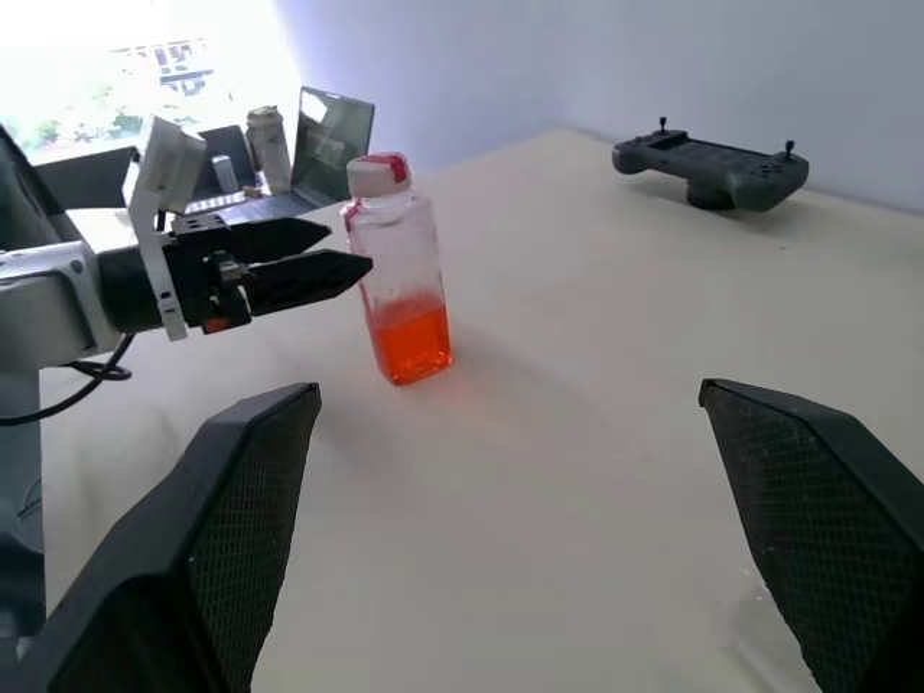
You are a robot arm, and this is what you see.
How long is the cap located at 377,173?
roughly 41mm
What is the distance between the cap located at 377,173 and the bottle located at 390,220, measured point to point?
roughly 29mm
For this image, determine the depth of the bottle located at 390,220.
roughly 358mm
